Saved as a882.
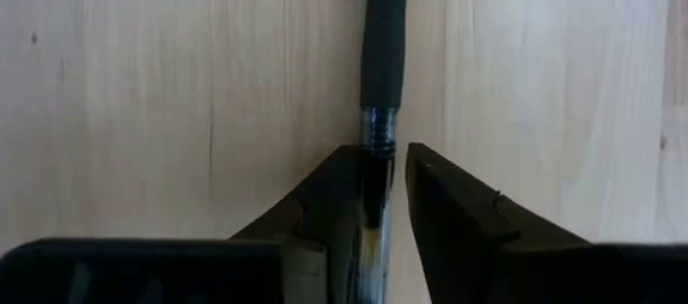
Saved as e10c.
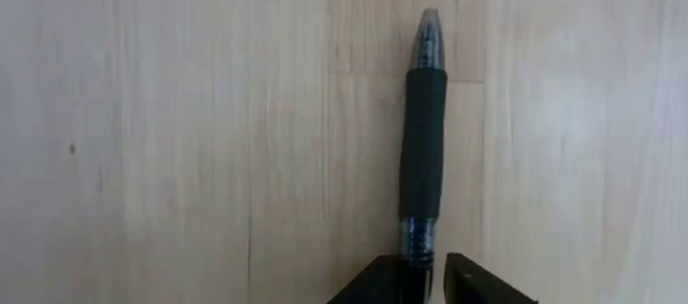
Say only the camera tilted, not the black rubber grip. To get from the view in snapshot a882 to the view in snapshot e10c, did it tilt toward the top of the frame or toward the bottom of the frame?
Toward the top of the frame.
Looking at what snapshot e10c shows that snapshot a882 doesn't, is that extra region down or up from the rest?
Up.
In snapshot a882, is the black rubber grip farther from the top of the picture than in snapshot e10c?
No.
